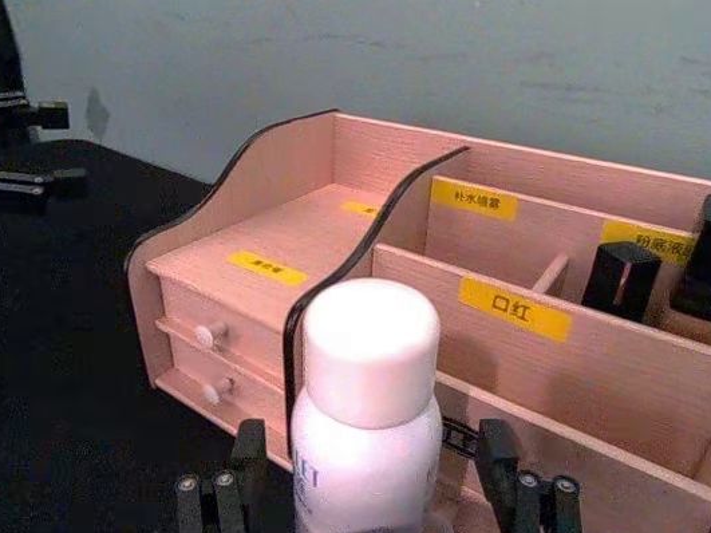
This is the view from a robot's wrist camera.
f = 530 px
The surface at (38,77) is at a depth of 32.0 inches.
Weighing the surface at (83,145) against the surface at (646,423) for camera distance, the nearer is the surface at (646,423).
Seen from the camera, the surface at (27,212) lies further off than the surface at (387,251) by about 1.8 inches.
